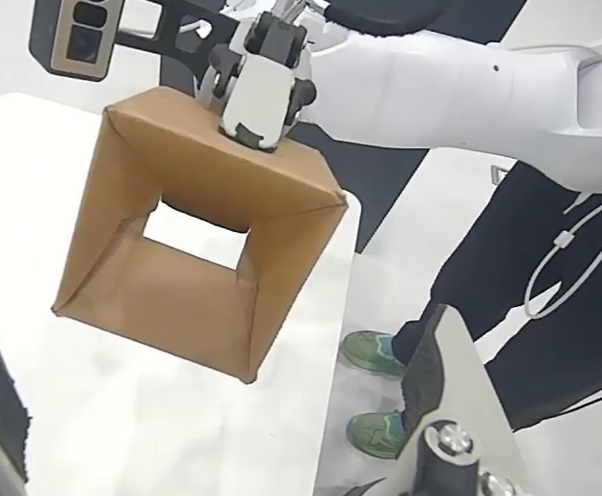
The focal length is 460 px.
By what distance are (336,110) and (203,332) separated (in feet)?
0.828

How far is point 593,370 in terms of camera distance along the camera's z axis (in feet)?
2.419

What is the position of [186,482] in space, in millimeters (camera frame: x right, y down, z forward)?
(-109, 230, 423)

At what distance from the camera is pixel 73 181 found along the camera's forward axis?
60.3cm

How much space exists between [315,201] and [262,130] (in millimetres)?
30

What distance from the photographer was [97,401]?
442 mm

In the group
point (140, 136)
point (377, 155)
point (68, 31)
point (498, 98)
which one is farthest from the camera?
point (377, 155)

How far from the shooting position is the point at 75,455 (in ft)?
1.324

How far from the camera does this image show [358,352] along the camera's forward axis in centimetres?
131.0

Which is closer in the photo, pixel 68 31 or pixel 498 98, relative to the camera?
pixel 68 31

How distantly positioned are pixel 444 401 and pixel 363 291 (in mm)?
1436

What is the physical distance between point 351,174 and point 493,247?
0.509 metres

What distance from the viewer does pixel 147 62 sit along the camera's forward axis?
6.310ft

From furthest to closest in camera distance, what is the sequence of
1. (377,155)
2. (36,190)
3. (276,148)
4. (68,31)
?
1. (377,155)
2. (36,190)
3. (68,31)
4. (276,148)

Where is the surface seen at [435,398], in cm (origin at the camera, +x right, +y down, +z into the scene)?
(2.8, 3.2, 10.2)

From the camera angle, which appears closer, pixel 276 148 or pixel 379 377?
pixel 276 148

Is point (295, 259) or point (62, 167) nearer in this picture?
point (295, 259)

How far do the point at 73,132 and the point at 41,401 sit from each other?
1.361 ft

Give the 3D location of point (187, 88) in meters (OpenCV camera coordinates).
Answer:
(-0.290, -0.414, 1.189)

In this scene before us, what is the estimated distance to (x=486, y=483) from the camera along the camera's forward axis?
8.6 cm

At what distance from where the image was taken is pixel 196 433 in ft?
1.493

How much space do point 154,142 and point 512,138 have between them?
1.091ft

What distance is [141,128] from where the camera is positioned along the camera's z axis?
136 millimetres
